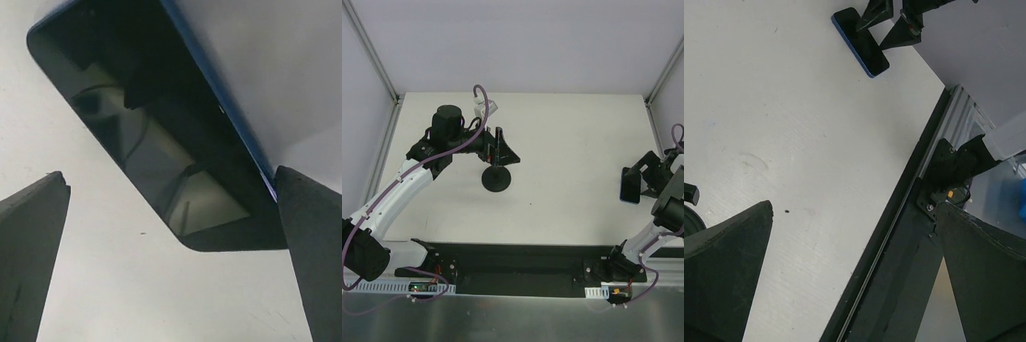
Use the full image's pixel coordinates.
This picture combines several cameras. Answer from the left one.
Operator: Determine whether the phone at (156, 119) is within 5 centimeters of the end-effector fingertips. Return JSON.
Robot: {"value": true}
